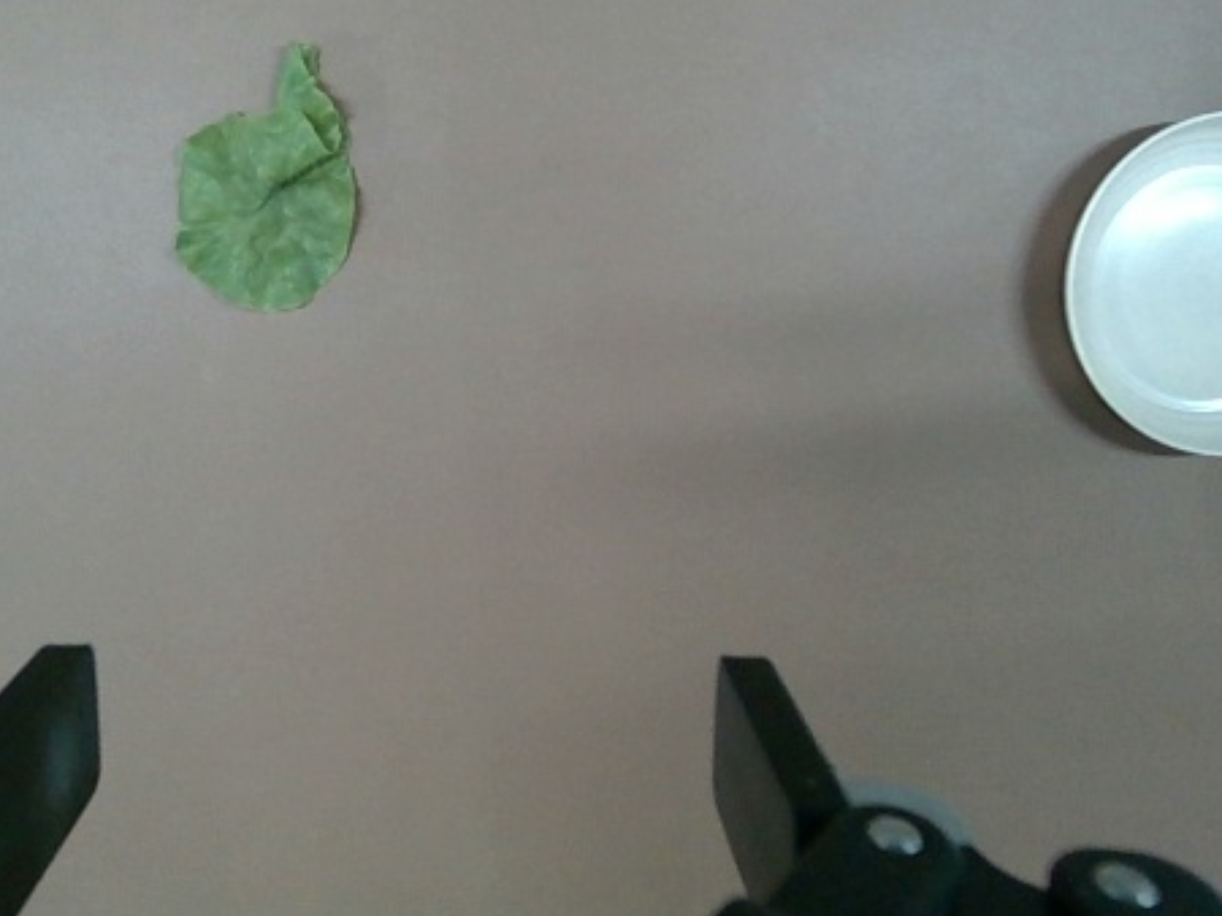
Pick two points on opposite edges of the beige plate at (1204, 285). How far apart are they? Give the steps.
Actual size: about 19.3 cm
Edge pixels: (1197, 117), (1197, 453)
Apparent size = 453 - 117 = 336 px
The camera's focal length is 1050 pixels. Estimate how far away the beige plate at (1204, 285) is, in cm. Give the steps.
Depth = focal length * actual size / apparent size = 1050 * 19.3 / 336 = 60.3 cm
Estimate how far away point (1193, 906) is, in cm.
9.4
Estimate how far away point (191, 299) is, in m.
0.61
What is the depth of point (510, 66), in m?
0.60
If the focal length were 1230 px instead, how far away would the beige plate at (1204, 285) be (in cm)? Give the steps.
Depth = focal length * actual size / apparent size = 1230 * 19.3 / 336 = 70.7 cm
